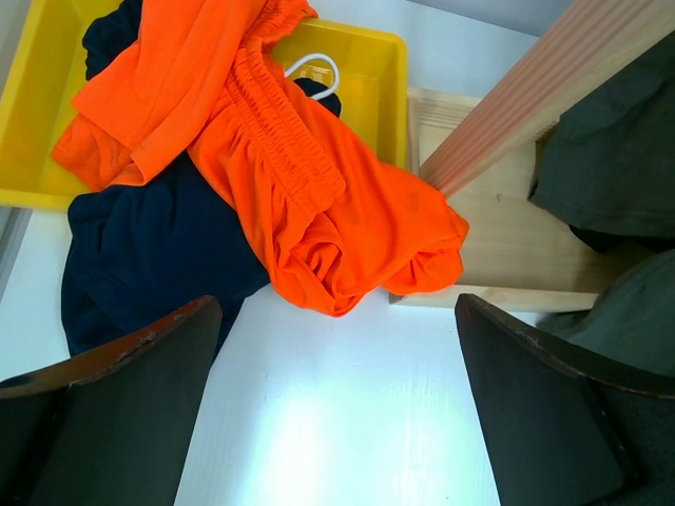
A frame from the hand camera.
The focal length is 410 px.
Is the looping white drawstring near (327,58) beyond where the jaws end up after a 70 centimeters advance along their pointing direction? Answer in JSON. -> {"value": false}
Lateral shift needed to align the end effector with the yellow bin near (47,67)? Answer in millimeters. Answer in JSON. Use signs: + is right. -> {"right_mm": -278}
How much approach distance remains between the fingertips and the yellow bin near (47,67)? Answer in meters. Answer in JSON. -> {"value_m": 0.31}
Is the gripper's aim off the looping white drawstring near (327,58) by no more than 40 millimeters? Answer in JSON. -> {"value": false}
